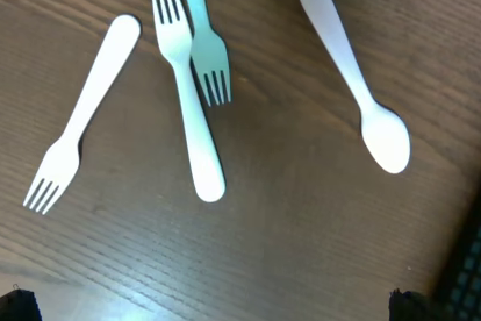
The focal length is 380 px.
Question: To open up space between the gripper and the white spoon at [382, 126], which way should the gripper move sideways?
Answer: Left

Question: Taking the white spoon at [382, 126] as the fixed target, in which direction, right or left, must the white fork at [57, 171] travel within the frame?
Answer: Right

